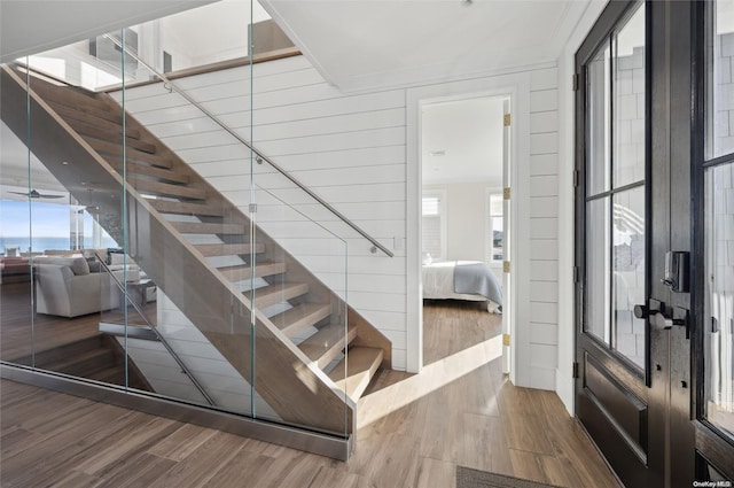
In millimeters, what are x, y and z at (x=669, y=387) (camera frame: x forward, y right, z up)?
(1097, 1034, -490)

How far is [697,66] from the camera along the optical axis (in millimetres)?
979

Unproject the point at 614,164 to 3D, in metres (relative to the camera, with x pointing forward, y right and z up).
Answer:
(1.54, 1.19, 0.38)

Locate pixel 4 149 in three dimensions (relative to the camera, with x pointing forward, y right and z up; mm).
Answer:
(2715, -3074, 796)

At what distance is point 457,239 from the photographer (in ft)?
26.0

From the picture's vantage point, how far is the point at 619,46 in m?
1.48

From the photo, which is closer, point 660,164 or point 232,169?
point 660,164

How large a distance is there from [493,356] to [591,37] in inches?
101

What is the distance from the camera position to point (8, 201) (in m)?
2.73

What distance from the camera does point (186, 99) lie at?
2424 millimetres

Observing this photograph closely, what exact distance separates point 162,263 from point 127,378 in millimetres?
863

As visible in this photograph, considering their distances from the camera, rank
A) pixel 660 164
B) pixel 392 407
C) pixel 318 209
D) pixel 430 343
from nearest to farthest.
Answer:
pixel 660 164 < pixel 392 407 < pixel 318 209 < pixel 430 343

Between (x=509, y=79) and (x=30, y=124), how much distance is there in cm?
383

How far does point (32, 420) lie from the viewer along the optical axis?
1999 mm

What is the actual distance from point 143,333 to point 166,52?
2.04 meters

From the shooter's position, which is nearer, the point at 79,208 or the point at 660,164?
the point at 660,164

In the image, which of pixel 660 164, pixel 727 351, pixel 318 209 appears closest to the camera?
pixel 727 351

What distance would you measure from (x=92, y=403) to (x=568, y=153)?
3.63m

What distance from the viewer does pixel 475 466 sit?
159cm

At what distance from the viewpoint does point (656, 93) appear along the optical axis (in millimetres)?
1169

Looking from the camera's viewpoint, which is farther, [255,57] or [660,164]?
[255,57]

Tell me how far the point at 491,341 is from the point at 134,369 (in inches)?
128

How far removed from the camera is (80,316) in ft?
8.50
